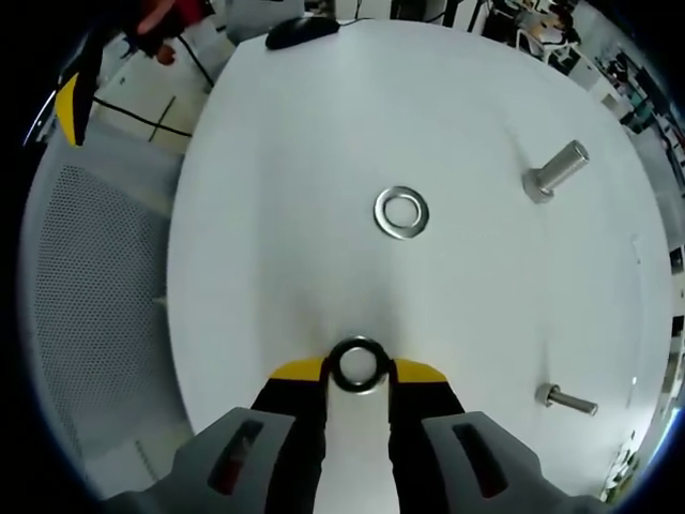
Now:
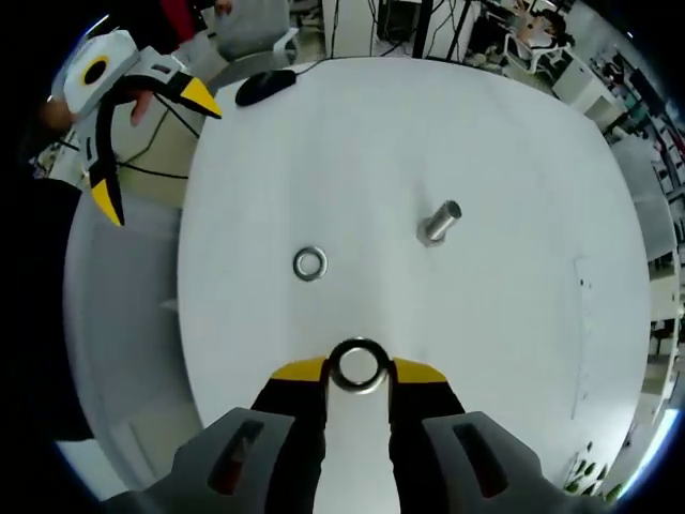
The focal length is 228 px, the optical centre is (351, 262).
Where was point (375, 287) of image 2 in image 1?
[491, 252]
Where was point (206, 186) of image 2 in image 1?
[221, 126]
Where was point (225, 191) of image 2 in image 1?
[250, 126]
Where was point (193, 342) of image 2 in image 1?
[189, 352]
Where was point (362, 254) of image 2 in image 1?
[469, 205]
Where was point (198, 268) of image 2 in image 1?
[201, 231]
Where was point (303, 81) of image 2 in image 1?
[343, 33]
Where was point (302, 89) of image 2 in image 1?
[344, 38]
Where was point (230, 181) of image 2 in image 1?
[258, 115]
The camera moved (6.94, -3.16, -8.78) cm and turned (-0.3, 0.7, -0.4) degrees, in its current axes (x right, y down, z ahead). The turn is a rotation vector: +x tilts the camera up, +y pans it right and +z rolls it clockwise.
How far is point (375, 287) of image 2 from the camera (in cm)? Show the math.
In image 1: (491, 252)
Lens distortion: too large to triangulate
Depth by eye: about 22.1 cm
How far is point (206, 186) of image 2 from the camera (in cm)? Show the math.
In image 1: (221, 126)
Lens distortion: too large to triangulate
Depth by eye: about 25.1 cm
